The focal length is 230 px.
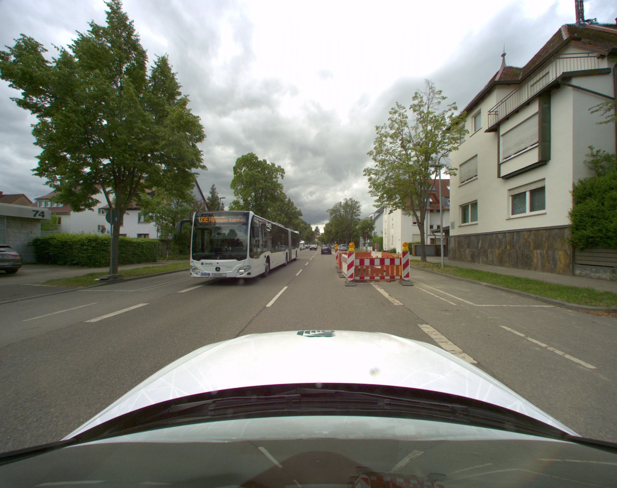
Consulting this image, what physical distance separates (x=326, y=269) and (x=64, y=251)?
52.9 feet

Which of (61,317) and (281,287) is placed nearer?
(61,317)

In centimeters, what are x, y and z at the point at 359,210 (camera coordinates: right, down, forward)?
(1390, -934, 6831)

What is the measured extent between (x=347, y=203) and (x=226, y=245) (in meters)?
60.6

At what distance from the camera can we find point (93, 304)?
6.45m

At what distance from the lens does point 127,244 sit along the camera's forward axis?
15760mm

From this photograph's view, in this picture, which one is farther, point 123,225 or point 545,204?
point 123,225

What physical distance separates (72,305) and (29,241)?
1395 cm

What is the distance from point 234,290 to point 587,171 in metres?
14.9

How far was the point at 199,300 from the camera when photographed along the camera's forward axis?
22.1ft

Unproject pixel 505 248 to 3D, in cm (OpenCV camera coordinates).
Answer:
(1084, 30, 1298)

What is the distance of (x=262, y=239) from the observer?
10.4 meters

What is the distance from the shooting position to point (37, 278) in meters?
10.3

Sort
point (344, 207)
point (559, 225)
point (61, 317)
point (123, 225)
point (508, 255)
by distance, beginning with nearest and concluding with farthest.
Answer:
point (61, 317)
point (559, 225)
point (508, 255)
point (123, 225)
point (344, 207)

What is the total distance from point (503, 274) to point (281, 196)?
28241mm

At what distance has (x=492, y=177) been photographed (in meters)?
14.2

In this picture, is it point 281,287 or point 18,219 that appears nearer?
point 281,287

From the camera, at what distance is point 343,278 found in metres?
10.8

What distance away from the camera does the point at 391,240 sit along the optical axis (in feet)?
130

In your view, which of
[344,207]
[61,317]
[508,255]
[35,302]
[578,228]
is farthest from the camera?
[344,207]

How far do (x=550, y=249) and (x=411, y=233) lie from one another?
2413cm

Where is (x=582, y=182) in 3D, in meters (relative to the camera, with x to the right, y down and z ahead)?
(10.83, -2.39, 9.27)

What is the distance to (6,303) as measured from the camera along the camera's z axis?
6.36m
